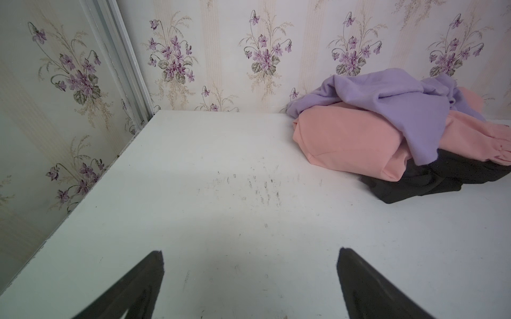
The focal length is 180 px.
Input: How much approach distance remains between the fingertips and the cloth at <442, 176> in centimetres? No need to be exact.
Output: 18
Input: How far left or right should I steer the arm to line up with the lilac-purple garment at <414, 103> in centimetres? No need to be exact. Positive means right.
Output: 25
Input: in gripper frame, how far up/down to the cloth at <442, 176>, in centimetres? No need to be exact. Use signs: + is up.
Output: -7
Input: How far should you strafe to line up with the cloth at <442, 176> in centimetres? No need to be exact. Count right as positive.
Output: 31
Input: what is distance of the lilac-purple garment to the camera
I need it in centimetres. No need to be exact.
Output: 27
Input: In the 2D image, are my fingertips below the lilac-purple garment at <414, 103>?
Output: yes
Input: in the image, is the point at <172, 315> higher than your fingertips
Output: no
